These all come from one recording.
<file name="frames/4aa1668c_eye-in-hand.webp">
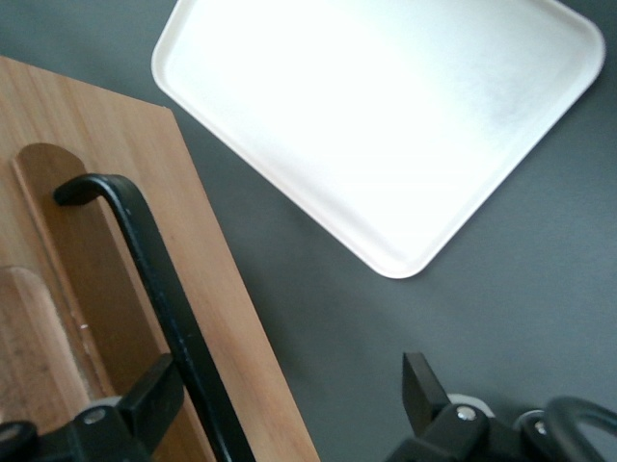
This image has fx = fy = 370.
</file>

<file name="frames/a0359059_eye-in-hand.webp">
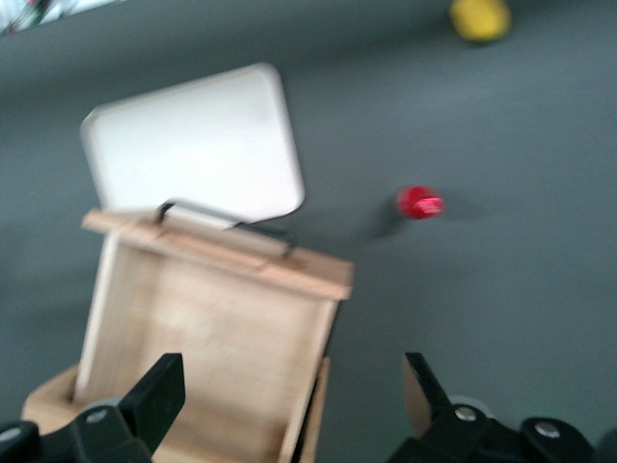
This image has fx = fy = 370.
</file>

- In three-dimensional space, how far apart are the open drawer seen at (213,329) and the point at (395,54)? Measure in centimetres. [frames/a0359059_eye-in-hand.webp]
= 53.7
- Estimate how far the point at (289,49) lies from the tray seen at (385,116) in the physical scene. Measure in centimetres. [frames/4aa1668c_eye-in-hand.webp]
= 12.2
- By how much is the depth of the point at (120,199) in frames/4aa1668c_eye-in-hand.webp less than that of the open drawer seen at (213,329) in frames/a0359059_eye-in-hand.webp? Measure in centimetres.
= 30.3
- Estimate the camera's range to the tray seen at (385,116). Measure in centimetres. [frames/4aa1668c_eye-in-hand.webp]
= 35.5
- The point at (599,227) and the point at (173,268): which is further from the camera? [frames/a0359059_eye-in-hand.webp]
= point at (599,227)
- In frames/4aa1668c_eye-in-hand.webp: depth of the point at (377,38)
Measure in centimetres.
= 34.8
